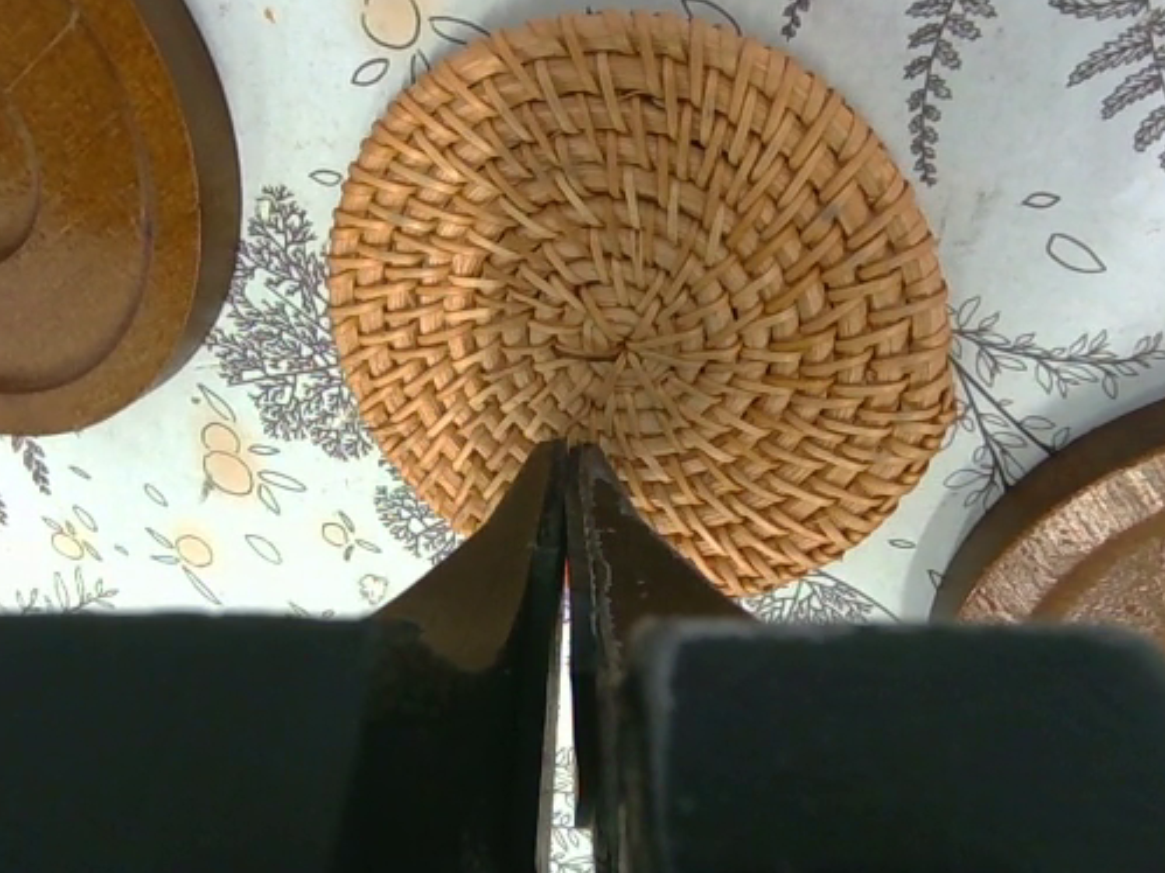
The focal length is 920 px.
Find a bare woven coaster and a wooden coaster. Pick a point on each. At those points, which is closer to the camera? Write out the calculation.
Bare woven coaster: at (619, 232), depth ≈ 13.4 cm
Wooden coaster: at (33, 260), depth ≈ 16.3 cm
Depths: 13.4 < 16.3
Closer: bare woven coaster
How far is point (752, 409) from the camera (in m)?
0.141
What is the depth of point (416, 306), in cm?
14.8
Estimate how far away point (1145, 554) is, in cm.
13.1
